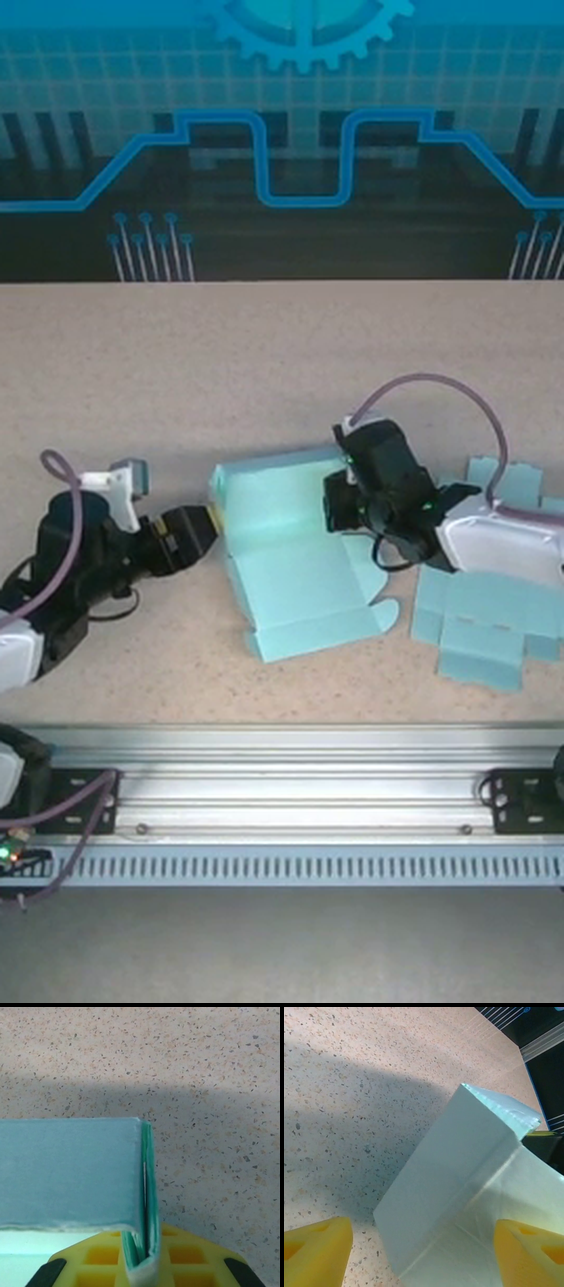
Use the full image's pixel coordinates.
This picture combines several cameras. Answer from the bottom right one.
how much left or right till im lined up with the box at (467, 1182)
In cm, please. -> That's 1.9 centimetres right.
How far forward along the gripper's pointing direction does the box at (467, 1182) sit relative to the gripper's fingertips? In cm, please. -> That'd be 1.4 centimetres.
